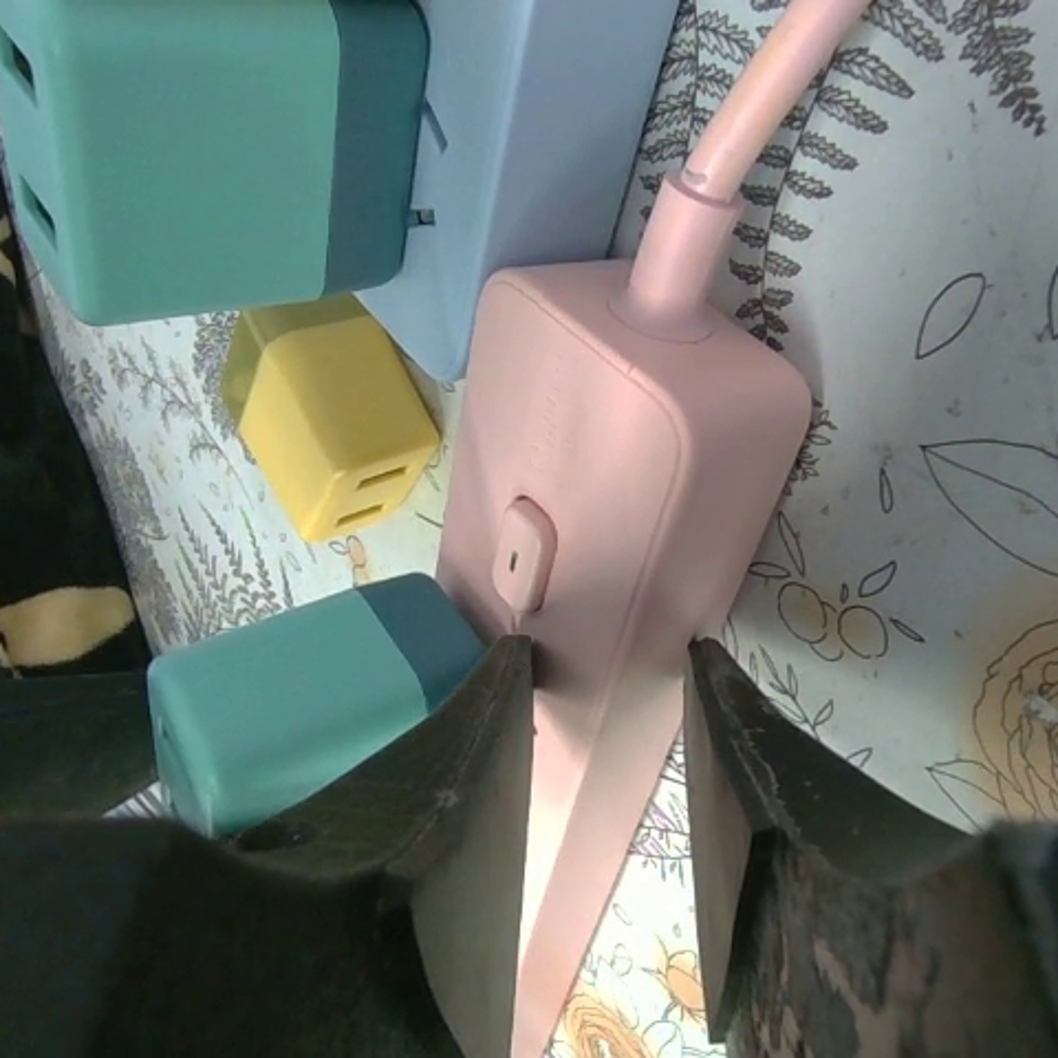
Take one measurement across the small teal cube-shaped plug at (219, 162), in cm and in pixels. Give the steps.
Real span ≈ 5.0 cm
Endpoints: (5, 162), (413, 162)
Span in pixels = 413 − 5 = 408 px
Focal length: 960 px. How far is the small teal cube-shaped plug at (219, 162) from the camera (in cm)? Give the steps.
Distance from the camera = focal length × real span ÷ span in pixels = 960 × 5.0 ÷ 408 = 11.8 cm
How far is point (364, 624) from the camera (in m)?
0.14
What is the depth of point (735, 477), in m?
0.12
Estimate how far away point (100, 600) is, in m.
0.46
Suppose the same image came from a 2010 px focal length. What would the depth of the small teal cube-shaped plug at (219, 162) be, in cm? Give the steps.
Distance from the camera = focal length × real span ÷ span in pixels = 2010 × 5.0 ÷ 408 = 24.6 cm
